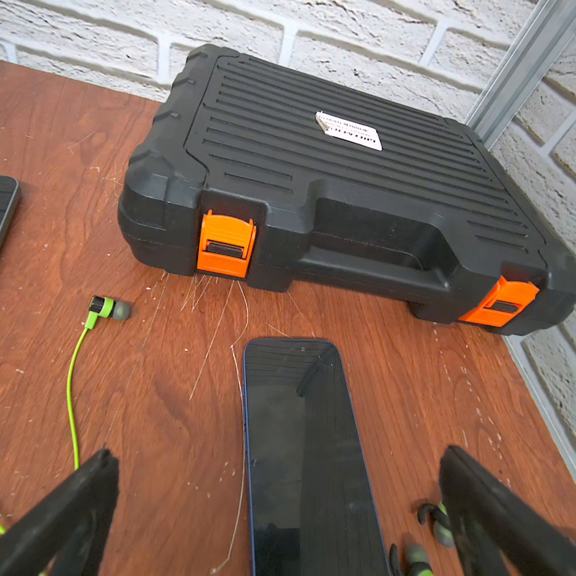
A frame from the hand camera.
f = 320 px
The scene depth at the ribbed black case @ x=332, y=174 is 24.2 centimeters.
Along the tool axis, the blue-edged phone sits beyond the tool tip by 6.6 centimeters.
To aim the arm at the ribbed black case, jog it 3.7 centimeters to the right and 4.8 centimeters up.
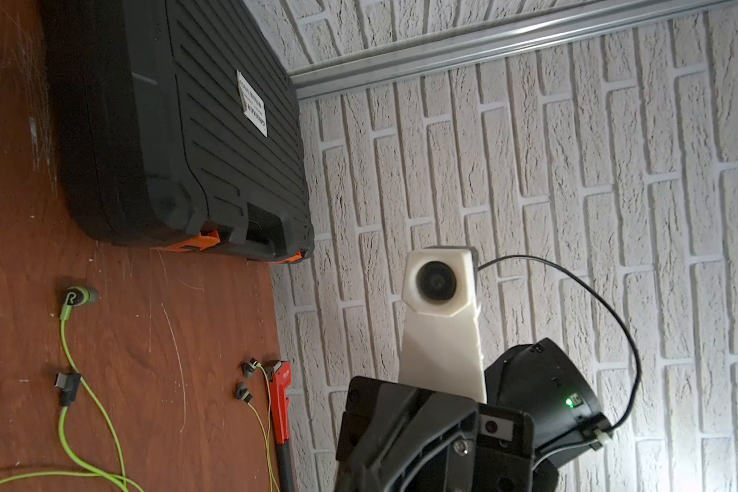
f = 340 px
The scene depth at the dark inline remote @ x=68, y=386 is 22.0 centimeters.
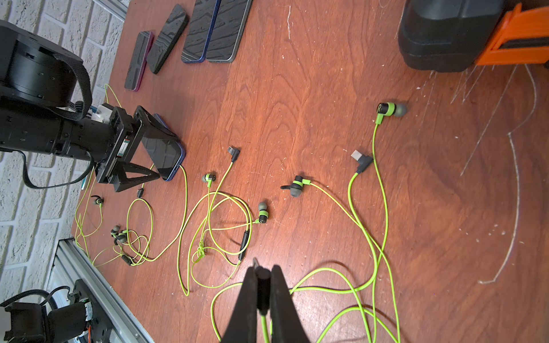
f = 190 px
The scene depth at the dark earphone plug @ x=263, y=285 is 8.0 centimeters.
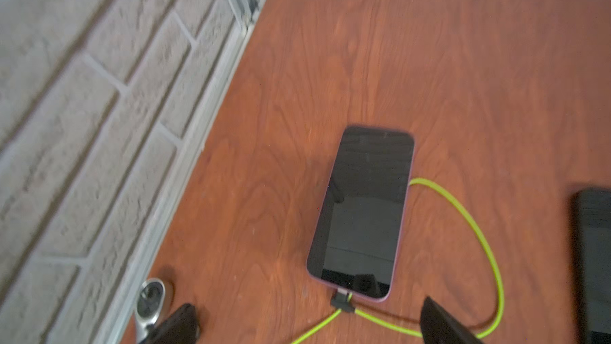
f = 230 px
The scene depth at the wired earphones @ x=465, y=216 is 19.8 centimeters.
